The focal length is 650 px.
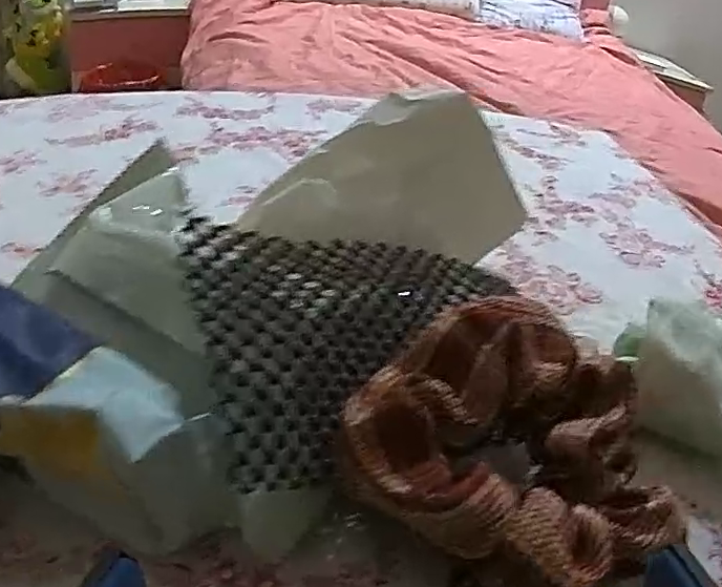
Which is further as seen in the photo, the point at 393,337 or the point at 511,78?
the point at 511,78

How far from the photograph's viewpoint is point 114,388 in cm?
13.9

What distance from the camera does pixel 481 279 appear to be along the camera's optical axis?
23.8 cm

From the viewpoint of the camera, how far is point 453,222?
27.4 centimetres

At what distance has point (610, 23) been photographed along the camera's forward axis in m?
2.342

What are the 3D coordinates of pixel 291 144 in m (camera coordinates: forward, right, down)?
(0.376, -0.042, -0.089)

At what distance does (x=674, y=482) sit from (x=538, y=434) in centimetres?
8.0

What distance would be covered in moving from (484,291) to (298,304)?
0.280ft

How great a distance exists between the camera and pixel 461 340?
17.2 cm

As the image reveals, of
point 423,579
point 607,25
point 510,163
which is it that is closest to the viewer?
point 423,579

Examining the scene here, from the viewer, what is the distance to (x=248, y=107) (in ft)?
1.372

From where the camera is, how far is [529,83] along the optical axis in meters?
1.593

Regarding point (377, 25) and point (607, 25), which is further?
point (607, 25)

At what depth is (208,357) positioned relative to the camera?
0.152 m

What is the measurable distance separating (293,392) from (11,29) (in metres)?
2.356

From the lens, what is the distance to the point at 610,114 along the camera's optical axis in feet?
4.991

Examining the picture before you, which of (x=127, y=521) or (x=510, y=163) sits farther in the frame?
(x=510, y=163)

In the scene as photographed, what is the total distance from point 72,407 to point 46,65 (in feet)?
7.543

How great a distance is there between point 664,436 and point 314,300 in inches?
5.61

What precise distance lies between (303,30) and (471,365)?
1635 mm

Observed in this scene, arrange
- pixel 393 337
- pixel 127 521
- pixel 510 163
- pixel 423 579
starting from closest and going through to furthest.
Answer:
pixel 127 521 → pixel 423 579 → pixel 393 337 → pixel 510 163

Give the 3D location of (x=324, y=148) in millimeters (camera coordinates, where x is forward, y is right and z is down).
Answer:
(266, -15, -61)

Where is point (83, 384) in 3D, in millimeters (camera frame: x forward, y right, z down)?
(140, -65, 20)
